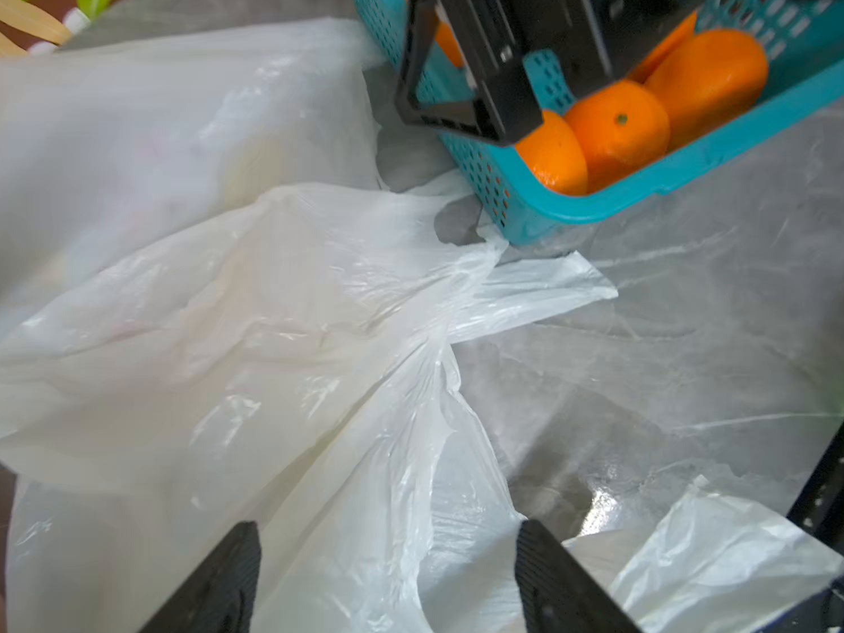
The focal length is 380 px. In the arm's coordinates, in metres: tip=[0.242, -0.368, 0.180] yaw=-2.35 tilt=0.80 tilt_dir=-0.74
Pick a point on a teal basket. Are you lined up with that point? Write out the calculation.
Teal basket: at (827, 40)
Where the gripper would land, going straight down: (397, 498)
Offset right in the image ≈ 0.272 m
Offset up in the image ≈ 0.250 m
Image right, in the arm's axes = (cos(yaw), sin(yaw)) = (cos(-2.35), sin(-2.35)) = (-0.703, -0.711)
Image up, in the arm's axes = (-sin(yaw), cos(yaw)) = (0.711, -0.703)
Move = offset right × image right + offset up × image up = 0.272 × (-0.703, -0.711) + 0.250 × (0.711, -0.703) = (-0.013, -0.369) m
Target = tip + move = (0.242, -0.368) + (-0.013, -0.369) = (0.229, -0.737) m
Distance to move = √((-0.013)² + (-0.369)²) = 0.369 m
Lined up (within 0.02 m)? 0.369 ≥ 0.02, so no
